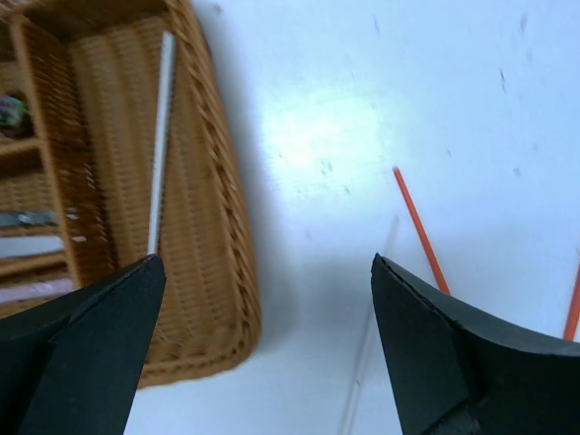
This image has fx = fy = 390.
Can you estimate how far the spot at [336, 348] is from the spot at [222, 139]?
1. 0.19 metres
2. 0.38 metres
1
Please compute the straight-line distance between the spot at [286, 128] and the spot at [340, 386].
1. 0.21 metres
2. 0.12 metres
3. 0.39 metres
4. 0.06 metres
1
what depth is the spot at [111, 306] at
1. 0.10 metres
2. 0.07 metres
1
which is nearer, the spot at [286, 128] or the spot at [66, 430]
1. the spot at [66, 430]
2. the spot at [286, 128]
1
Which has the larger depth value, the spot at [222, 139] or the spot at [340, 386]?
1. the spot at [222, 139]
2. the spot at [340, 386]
2
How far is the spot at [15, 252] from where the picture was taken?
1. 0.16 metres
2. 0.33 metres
2
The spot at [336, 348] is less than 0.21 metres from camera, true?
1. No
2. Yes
1
